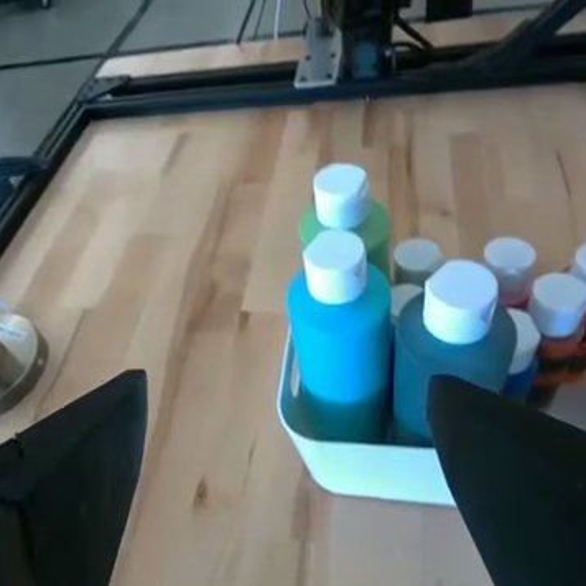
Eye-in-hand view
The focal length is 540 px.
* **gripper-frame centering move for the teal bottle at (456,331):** Right: 8 centimetres; down: 3 centimetres.
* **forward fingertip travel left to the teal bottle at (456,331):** 10 centimetres.
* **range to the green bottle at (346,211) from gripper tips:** 17 centimetres.
